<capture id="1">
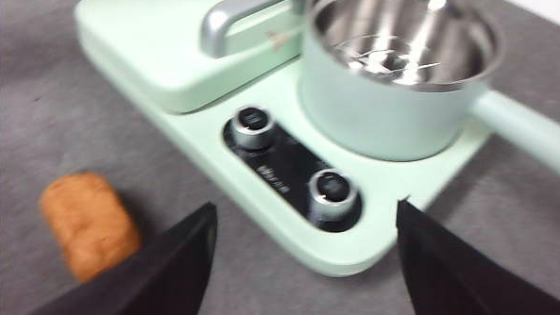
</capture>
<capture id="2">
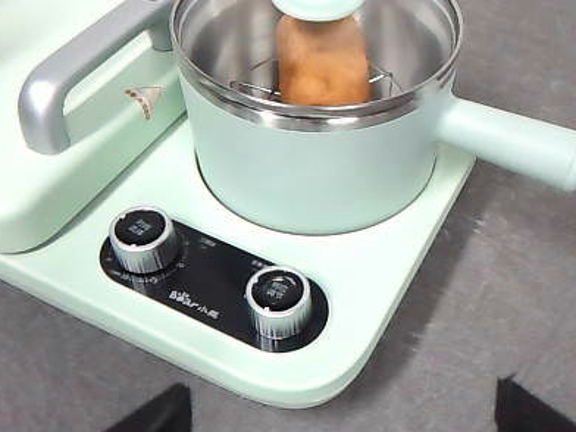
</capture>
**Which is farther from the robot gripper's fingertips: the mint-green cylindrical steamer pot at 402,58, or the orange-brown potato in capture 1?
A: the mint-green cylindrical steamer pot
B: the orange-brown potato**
A

